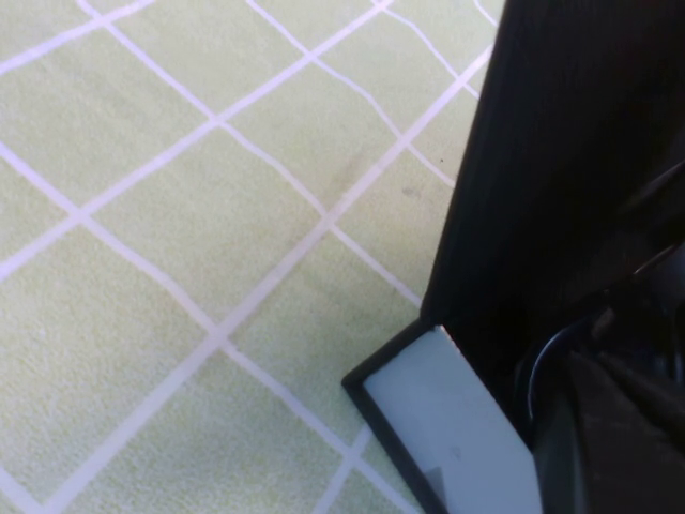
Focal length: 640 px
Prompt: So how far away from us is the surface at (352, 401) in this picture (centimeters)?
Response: Depth: 15.0 centimeters.

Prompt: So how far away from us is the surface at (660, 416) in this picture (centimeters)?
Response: Depth: 9.2 centimeters.

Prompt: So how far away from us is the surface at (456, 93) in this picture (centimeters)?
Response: Depth: 22.6 centimeters.

